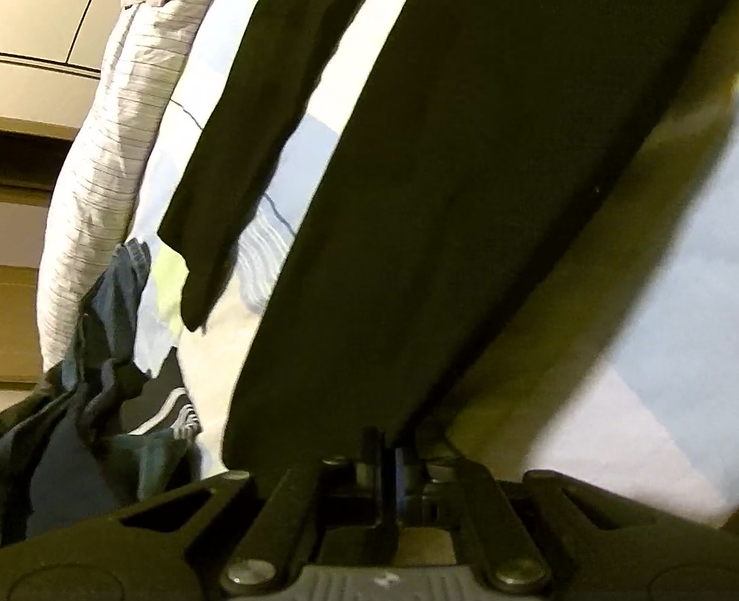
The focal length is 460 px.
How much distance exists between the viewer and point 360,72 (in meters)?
0.28

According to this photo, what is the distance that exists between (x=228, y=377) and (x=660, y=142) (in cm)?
36.7

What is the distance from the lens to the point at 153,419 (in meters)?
0.51

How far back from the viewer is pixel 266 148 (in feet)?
1.17

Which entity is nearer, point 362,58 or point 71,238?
point 362,58

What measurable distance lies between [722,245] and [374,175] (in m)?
0.17

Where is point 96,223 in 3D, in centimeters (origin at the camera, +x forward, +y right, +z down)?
(74.0, -51.4, -15.4)

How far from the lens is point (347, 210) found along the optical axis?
253mm

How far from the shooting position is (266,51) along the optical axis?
0.38 meters

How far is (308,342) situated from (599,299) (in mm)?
169

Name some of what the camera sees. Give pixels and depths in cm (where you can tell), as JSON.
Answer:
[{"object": "crumpled dark blue garment", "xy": [83, 392], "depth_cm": 52.4}, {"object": "black garment", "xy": [457, 182]}, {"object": "bed sheet", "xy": [733, 275], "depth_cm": 11.3}, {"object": "striped quilt", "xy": [113, 152], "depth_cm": 69.6}]

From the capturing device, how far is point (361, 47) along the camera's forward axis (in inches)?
11.20

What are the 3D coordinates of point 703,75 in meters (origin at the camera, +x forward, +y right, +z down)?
(0.122, 0.123, -0.090)

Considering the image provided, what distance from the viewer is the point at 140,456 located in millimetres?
445

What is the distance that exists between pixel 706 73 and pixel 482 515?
17.2 centimetres

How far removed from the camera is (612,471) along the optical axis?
143mm

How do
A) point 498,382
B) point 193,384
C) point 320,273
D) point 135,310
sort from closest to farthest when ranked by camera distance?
1. point 498,382
2. point 320,273
3. point 193,384
4. point 135,310

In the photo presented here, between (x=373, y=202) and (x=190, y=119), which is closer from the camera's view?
(x=373, y=202)
